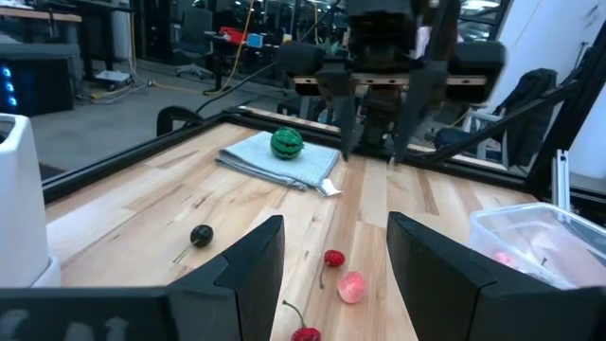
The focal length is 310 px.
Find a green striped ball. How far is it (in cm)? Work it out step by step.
Position in the image: (286, 142)
Edge pixels: (270, 143), (303, 143)
Apparent size = 303 - 270 = 33 px
True size ≈ 6.1 cm
Depth = focal length × true size / apparent size = 310 × 6.1 / 33 = 57.3 cm
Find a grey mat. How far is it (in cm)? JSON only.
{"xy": [251, 160], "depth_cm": 54.1}
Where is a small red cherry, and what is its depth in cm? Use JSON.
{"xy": [333, 258], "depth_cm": 34.1}
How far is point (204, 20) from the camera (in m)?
4.246
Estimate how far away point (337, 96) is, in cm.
29.2
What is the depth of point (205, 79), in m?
4.503
